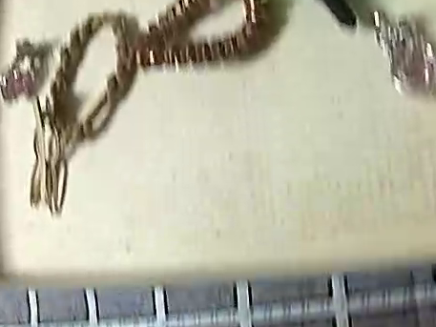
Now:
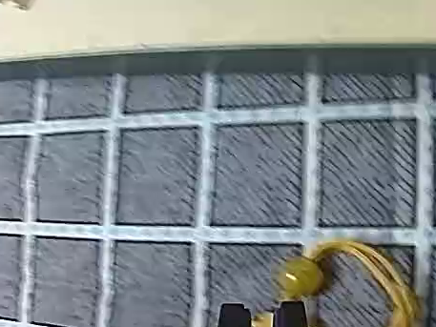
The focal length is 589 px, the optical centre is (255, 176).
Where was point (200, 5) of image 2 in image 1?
[218, 206]
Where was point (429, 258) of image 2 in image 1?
out of view
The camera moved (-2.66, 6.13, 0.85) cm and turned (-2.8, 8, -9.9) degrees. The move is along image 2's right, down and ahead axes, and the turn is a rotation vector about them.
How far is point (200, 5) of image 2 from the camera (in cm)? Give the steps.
In image 1: (218, 206)
Lens distortion: too large to triangulate
Estimated depth ≈ 21.9 cm
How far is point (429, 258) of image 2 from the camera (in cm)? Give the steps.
In image 1: out of view, so can't triangulate
Estimated depth ≈ 18.6 cm
